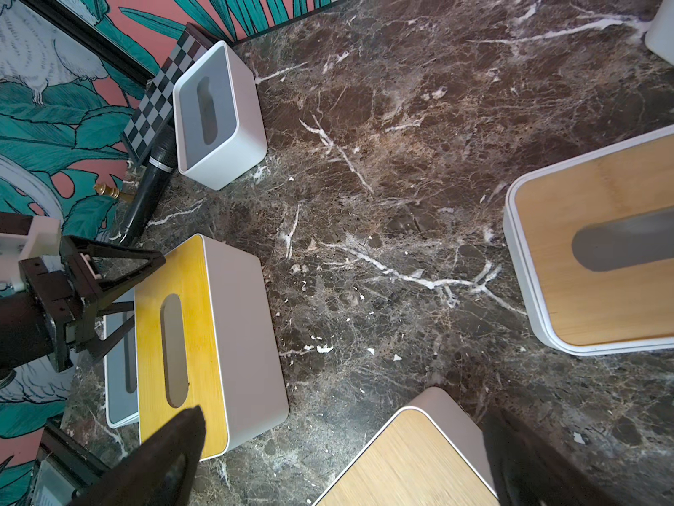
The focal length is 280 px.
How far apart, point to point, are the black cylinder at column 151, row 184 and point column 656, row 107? approx. 65.8 centimetres
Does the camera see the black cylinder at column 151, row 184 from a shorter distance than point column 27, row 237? no
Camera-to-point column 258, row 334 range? approx. 33.1 centimetres
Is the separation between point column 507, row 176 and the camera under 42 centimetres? yes
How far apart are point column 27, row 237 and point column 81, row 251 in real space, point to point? approx. 6.5 centimetres
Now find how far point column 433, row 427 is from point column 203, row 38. approx. 64.2 centimetres
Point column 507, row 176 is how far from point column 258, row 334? approx. 30.8 centimetres
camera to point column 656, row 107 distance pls approx. 23.4 centimetres
